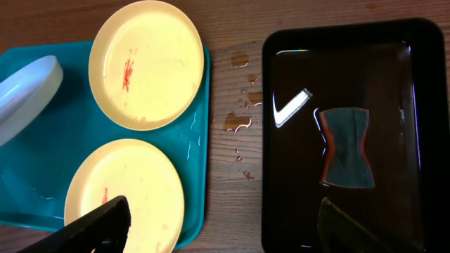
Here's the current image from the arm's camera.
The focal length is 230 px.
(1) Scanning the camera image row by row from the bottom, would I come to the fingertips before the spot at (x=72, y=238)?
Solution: nope
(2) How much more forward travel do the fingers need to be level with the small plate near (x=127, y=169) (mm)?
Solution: about 207 mm
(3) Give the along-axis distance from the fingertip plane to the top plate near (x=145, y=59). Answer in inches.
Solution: about 11.2 in
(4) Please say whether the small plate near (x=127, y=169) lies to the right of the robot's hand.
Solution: nope
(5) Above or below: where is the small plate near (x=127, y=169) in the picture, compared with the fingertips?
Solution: above
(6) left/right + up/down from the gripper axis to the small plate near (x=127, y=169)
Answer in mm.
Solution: left 143 mm, then down 128 mm
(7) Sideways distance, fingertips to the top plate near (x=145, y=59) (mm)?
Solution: left 119 mm
